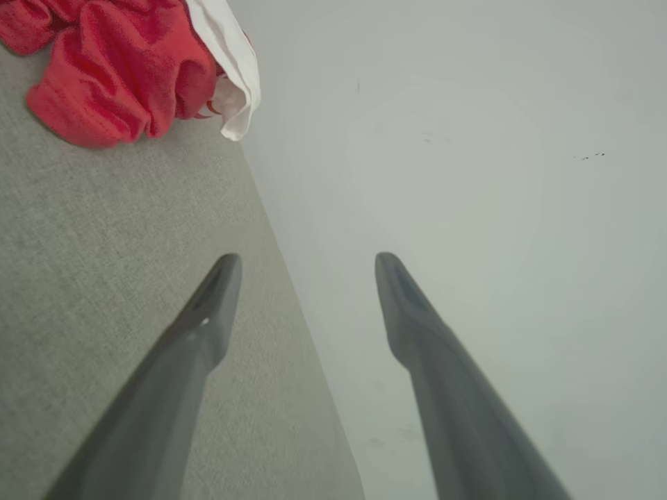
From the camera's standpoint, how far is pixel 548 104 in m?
0.526

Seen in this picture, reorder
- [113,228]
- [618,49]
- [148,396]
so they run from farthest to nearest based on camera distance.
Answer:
[618,49], [113,228], [148,396]

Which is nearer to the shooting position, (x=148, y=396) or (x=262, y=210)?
(x=148, y=396)

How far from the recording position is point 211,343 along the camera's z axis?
0.079 meters

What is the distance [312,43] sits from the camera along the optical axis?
502 mm

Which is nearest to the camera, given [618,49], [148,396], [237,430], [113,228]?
[148,396]

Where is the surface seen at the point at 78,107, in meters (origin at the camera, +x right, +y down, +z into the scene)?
(-0.119, -0.066, 0.148)

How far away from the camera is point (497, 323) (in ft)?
2.340

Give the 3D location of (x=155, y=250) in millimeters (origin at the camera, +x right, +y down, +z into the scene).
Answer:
(-109, 0, 203)

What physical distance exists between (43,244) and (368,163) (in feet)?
1.638

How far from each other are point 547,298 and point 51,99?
2.588ft

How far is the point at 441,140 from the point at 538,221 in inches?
9.21

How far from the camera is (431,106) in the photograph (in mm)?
535

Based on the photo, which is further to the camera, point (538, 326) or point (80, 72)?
point (538, 326)

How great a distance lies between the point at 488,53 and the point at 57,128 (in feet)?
1.827

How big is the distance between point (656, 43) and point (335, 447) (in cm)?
74.8

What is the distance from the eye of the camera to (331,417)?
479 millimetres

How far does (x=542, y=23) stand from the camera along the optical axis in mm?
479

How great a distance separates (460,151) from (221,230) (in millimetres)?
440

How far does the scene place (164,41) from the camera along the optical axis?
0.154 metres

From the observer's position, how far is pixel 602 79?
50.5 cm

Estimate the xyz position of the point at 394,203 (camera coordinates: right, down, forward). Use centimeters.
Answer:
(10.8, -8.3, 60.9)

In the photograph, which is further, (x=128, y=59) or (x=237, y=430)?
(x=237, y=430)
